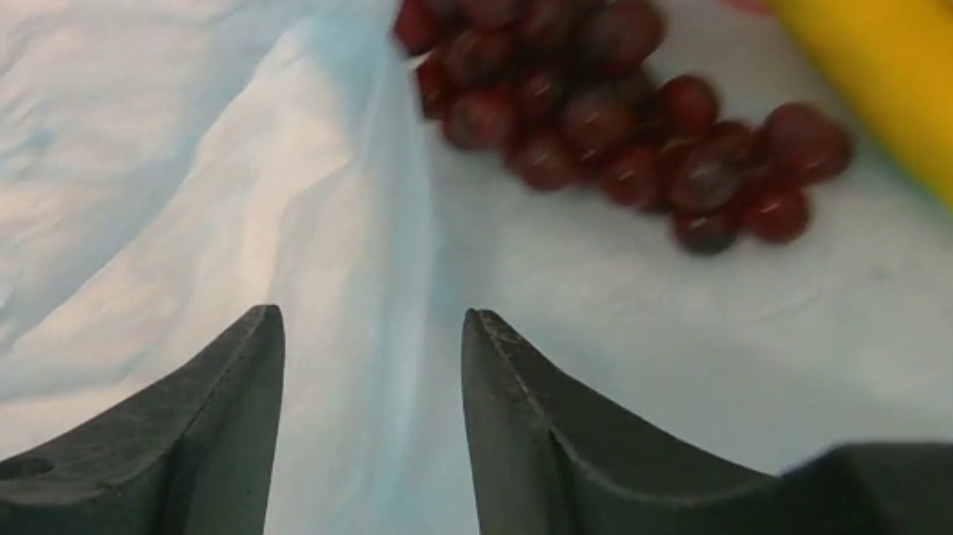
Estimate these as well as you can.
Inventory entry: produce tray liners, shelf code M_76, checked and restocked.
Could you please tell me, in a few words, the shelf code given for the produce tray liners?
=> Shelf code M_76
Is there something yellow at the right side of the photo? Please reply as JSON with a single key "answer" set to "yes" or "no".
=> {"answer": "yes"}
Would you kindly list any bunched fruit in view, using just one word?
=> Grapes
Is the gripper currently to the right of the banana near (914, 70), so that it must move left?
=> no
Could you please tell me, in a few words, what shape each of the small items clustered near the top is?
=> Round, like small balls
